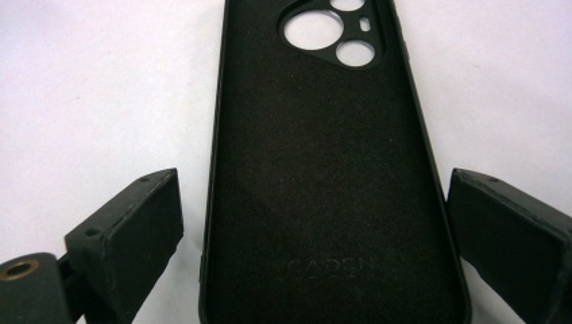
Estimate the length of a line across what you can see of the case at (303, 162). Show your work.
Physical size: about 8.5 cm
Edge pixels: (211, 162), (433, 162)
Size in pixels = 433 - 211 = 222 px
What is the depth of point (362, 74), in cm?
13.0
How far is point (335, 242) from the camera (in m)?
0.09
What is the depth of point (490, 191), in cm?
7.3
